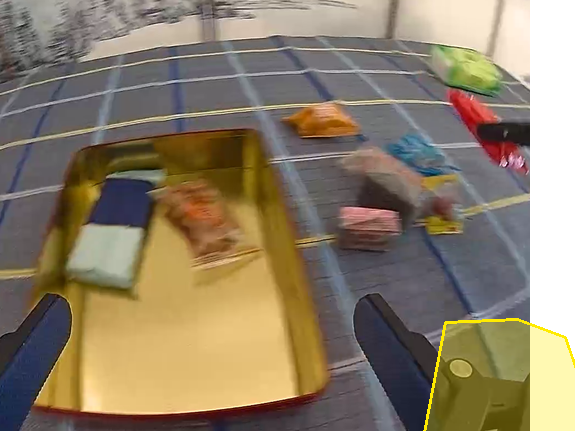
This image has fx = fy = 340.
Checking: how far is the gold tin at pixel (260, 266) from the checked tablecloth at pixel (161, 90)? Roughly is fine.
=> ~33 centimeters
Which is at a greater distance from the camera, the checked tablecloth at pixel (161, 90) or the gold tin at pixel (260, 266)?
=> The checked tablecloth, it's more distant.
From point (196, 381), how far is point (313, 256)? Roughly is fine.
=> Looks like 13 centimeters.
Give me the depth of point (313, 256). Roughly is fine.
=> 28 centimeters, roughly.
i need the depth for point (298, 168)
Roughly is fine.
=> About 35 centimeters from the camera.
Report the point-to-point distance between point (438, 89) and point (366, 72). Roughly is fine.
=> That's roughly 14 centimeters.
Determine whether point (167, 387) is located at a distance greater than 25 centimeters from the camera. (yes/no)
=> no
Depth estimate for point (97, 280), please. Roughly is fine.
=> Maybe 23 centimeters.
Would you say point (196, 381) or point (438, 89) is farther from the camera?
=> It's point (438, 89).
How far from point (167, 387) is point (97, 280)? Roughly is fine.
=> About 10 centimeters, straight-line.
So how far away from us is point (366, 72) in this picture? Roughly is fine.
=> 54 centimeters.
